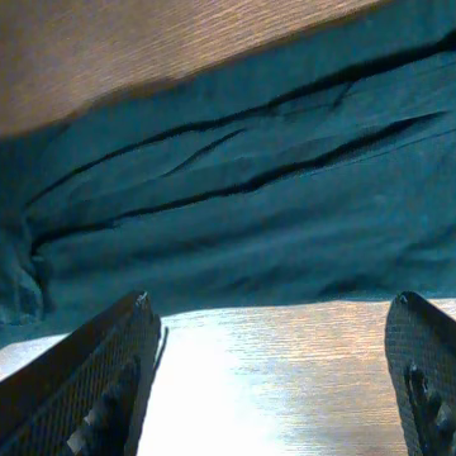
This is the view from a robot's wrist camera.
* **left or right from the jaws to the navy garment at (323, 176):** right
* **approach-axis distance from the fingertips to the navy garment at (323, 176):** 17.9cm
